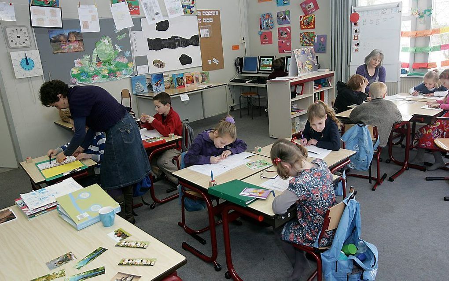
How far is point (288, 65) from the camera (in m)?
6.641
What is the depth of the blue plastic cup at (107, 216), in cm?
175.3
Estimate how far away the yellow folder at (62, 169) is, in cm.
270.9
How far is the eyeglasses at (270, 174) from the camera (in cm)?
235.7
